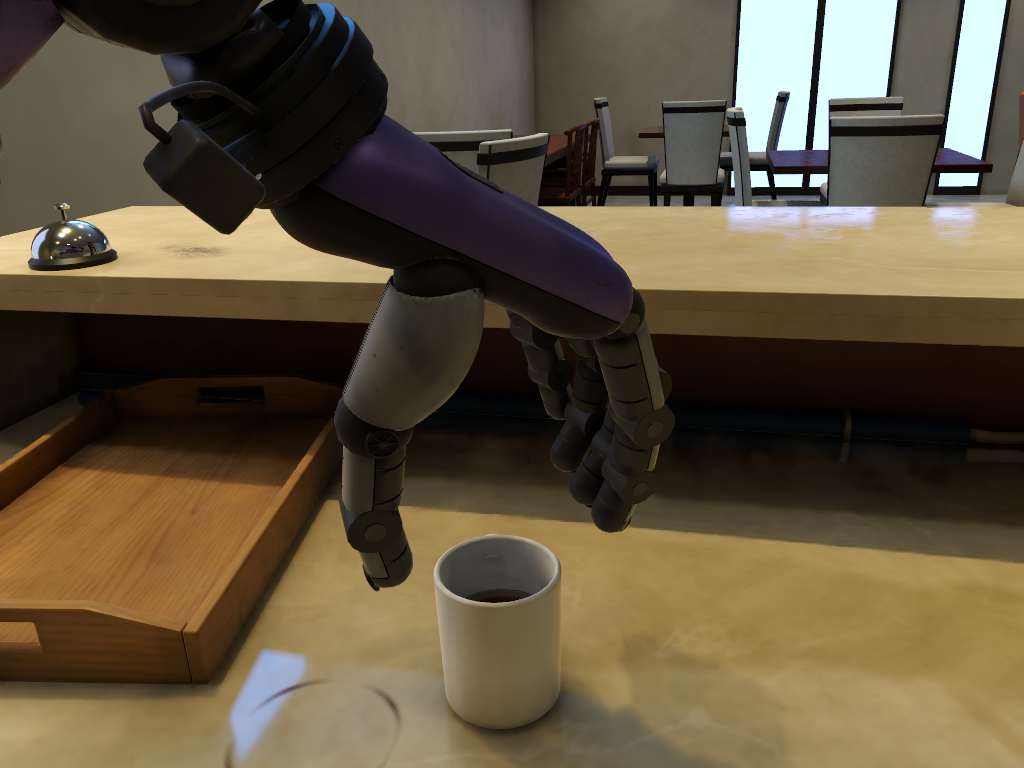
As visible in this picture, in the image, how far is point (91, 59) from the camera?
250.4cm

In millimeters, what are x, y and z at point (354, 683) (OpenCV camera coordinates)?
(-107, 204, 560)

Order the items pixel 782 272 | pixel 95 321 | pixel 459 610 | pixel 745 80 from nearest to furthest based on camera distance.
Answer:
pixel 459 610
pixel 782 272
pixel 95 321
pixel 745 80

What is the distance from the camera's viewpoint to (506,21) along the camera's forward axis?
7.150 metres

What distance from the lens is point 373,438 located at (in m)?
0.391

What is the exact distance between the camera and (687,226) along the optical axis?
94.4cm

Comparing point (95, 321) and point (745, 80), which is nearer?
point (95, 321)

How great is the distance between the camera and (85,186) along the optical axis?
8.225ft

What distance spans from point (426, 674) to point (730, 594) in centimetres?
24.3

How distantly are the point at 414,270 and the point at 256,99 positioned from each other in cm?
9.3

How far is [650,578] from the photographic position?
66.4cm

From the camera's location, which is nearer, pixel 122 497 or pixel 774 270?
pixel 774 270

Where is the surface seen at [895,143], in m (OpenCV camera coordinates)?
(1.582, -0.992, 3.395)

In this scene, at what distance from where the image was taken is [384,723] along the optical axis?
0.524 metres

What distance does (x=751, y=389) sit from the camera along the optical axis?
36.34 inches

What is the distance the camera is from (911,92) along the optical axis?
7544 millimetres

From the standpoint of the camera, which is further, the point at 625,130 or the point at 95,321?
the point at 625,130

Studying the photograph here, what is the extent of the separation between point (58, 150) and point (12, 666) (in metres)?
2.252

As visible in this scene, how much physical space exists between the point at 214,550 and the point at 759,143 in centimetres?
814.2

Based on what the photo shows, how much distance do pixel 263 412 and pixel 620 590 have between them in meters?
0.525

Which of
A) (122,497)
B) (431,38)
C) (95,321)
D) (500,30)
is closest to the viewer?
(122,497)

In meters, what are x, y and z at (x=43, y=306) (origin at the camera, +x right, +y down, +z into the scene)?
(-0.475, -0.079, 0.833)

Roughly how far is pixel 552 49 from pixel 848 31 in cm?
274.4
